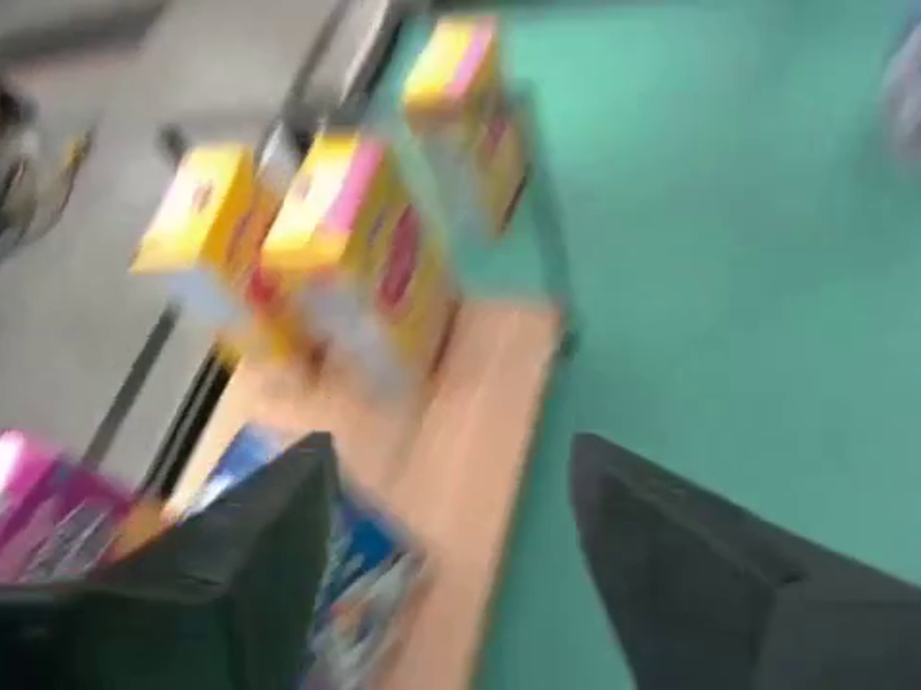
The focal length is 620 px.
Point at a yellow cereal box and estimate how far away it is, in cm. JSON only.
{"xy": [350, 246], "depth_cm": 25.2}
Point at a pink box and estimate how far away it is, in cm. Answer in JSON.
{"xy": [27, 520], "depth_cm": 23.6}
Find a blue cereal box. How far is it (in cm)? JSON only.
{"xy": [373, 574], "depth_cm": 24.0}
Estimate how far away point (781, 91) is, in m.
0.420
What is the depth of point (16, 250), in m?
2.422
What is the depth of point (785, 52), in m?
0.436
